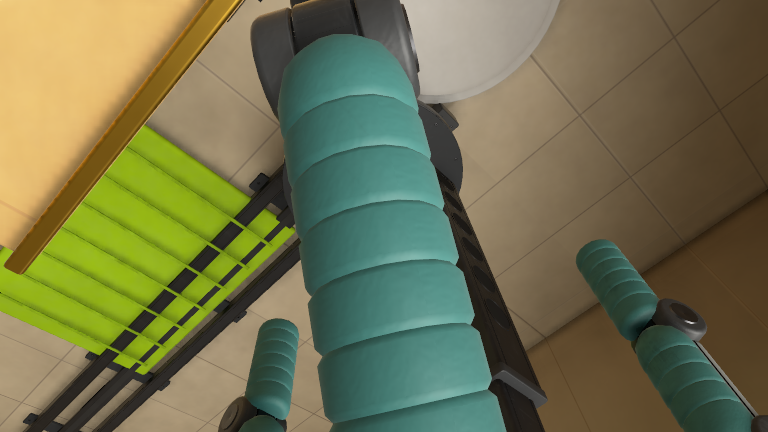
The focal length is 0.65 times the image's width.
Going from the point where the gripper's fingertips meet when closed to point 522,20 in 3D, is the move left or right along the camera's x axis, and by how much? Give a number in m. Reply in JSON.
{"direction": "right", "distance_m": 0.336}

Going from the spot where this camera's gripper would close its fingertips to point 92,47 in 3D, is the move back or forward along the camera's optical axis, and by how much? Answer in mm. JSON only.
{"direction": "forward", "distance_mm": 204}

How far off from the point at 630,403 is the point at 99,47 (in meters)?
1.720

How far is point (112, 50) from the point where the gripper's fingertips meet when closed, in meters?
0.323

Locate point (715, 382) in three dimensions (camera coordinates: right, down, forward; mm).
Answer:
(86, 43, 131)

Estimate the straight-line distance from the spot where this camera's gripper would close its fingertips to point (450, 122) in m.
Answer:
1.214

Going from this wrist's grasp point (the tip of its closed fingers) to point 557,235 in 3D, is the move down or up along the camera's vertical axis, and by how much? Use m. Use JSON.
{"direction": "down", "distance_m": 0.064}

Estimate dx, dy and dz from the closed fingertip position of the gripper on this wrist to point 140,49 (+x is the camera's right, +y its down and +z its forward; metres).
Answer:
(-0.194, -0.127, 0.208)

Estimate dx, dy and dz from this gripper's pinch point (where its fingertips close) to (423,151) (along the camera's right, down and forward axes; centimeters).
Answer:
(-0.5, -0.7, -12.2)

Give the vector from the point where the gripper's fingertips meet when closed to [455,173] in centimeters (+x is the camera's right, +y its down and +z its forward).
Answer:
(16.3, -10.3, 104.6)

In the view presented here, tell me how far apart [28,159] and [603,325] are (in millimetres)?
1817

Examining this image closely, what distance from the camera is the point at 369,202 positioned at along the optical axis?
4.7cm

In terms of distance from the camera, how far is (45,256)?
4.920 feet

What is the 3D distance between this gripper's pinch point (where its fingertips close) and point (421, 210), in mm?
128

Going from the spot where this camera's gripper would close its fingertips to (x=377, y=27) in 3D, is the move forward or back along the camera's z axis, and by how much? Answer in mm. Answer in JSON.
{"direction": "back", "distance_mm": 120}

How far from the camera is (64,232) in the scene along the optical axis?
4.792 ft

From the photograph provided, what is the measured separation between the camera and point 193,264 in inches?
61.21

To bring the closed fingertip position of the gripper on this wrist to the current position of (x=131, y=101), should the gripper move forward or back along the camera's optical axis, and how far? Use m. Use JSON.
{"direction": "forward", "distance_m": 0.215}

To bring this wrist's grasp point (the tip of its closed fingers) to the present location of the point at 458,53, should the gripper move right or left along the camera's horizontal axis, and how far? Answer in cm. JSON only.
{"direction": "right", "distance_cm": 18.1}

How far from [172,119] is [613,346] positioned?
5.164 ft
